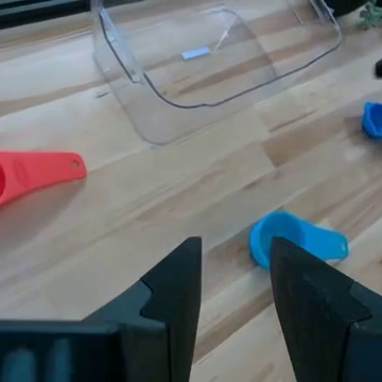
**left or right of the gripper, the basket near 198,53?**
left

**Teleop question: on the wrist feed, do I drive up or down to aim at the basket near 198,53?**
up

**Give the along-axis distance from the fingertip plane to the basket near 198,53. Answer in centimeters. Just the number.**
39

